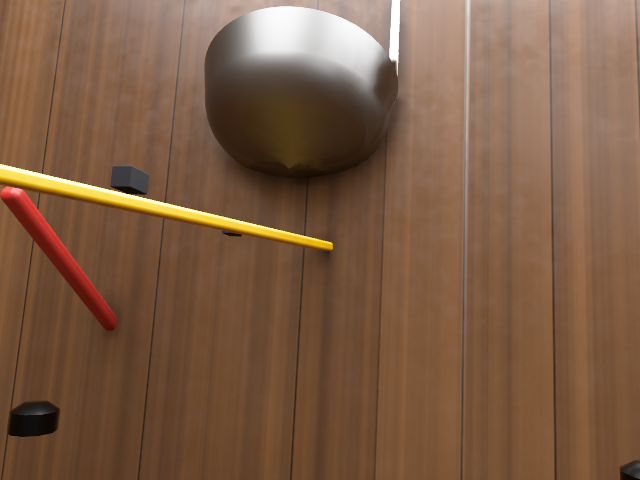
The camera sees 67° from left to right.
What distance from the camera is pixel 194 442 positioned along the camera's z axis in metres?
0.86

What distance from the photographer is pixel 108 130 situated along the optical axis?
3.223 ft

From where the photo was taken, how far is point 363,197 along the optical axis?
869mm

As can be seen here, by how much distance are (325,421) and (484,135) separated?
56.7 centimetres

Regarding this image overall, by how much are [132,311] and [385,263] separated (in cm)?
48.5

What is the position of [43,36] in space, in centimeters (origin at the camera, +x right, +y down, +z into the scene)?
(-59.7, -44.0, 104.4)

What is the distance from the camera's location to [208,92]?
0.81 metres

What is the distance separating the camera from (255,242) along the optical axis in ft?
2.93

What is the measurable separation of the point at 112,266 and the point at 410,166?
0.60 metres

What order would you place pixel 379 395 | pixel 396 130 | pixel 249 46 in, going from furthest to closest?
pixel 396 130 > pixel 379 395 > pixel 249 46

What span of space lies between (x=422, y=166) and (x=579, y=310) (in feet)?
1.15

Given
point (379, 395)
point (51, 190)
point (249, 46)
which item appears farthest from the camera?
point (379, 395)

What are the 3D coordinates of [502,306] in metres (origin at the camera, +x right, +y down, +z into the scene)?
(0.303, 0.110, 0.801)

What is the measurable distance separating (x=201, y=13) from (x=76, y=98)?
1.032ft

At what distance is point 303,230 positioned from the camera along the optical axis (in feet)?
2.89

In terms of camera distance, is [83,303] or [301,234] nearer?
[301,234]

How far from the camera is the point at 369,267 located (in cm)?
84.9

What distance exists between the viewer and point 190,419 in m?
0.87

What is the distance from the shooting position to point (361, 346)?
0.83 meters

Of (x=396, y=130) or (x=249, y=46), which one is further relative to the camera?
(x=396, y=130)

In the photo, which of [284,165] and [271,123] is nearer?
[271,123]

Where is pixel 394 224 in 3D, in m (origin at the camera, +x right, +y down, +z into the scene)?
(0.131, -0.027, 0.852)

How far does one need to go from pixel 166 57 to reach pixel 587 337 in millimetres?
932
